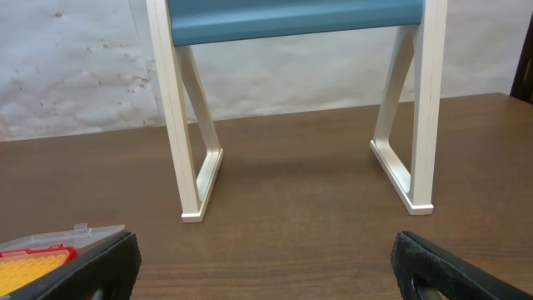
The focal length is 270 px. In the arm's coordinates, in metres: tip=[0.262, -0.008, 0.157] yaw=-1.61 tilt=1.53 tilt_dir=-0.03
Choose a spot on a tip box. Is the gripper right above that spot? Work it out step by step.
Tip box: at (42, 254)
Where the gripper would land: below the picture
Error right in the picture ≈ -0.224 m
Error up in the picture ≈ 0.095 m
Picture right, in the arm's axes = (cos(yaw), sin(yaw)) = (cos(-1.61), sin(-1.61)) = (-0.039, -0.999)
Picture up, in the arm's axes = (-sin(yaw), cos(yaw)) = (0.999, -0.039)
Move = error right × picture right + error up × picture up = -0.224 × (-0.039, -0.999) + 0.095 × (0.999, -0.039) = (0.104, 0.220) m
New position = tip + move = (0.262, -0.008) + (0.104, 0.220) = (0.366, 0.212) m
Length of the move = √(0.104² + 0.220²) = 0.243 m
Lined up (within 0.02 m)? 0.243 ≥ 0.02, so no
